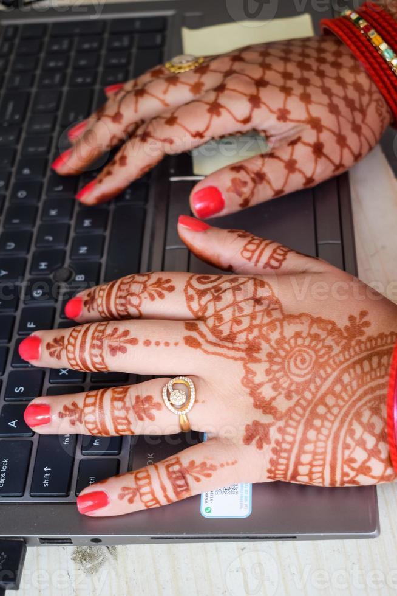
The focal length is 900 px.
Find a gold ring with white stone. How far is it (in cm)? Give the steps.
Pixel: (179, 399)
Edges: (176, 376), (184, 432)
Span in pixels = √((184 − 176)² + (432 − 376)²) = 57 px
Real span ≈ 2.2 cm
Depth = focal length × real span ÷ span in pixels = 900 × 2.2 ÷ 57 = 34.7 cm
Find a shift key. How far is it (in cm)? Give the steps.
Pixel: (53, 466)
Edges: (45, 496), (61, 435)
Span in pixels = √((61 − 45)² + (496 − 435)²) = 63 px
Real span ≈ 2.5 cm
Depth = focal length × real span ÷ span in pixels = 900 × 2.5 ÷ 63 = 35.7 cm
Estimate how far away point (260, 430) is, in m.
0.348
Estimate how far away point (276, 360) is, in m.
0.353
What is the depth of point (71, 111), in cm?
45.8
